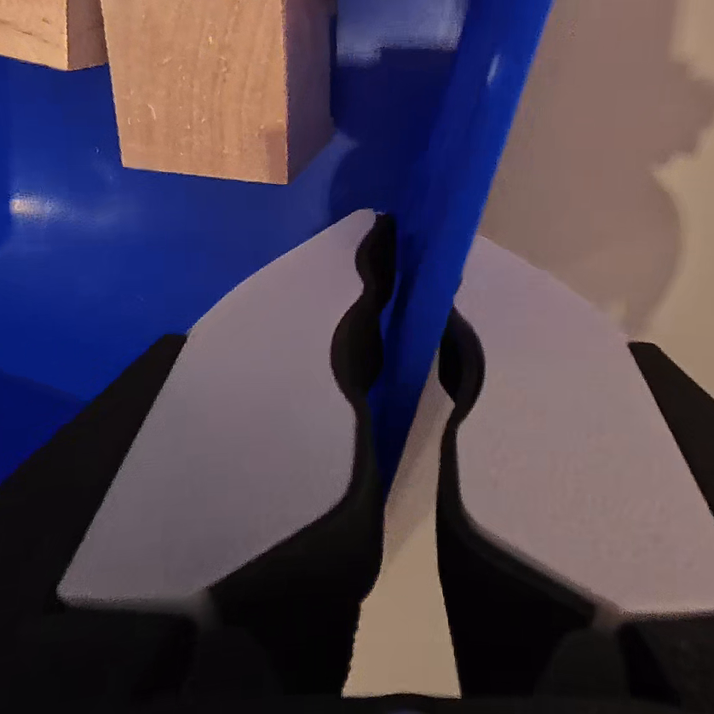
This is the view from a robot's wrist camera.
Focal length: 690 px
### For this image, is the camera closer to pixel (480, 624) or not, when compared with pixel (501, 181)? Answer yes or no.
Yes.

### Between pixel (237, 325) and pixel (611, 545), which is at greater depth? Use a full sentence.
In terms of distance to the camera, between pixel (237, 325) and pixel (611, 545) the larger belongs to pixel (237, 325).

### What's the depth of pixel (554, 519) in this frame? Use a full sentence.
From the viewpoint of this photo, pixel (554, 519) is 71 millimeters away.

### distance pixel (237, 325) and pixel (611, 545)
Tell me briefly.
The distance separating pixel (237, 325) and pixel (611, 545) is roughly 56 millimeters.

### i need the depth for pixel (551, 607)
Use a full sentence.
The estimated depth of pixel (551, 607) from the camera is 67 millimeters.

### What's the distance to pixel (363, 590) from the camera position? Tell me briefly.
The photo places pixel (363, 590) at a depth of 79 millimeters.

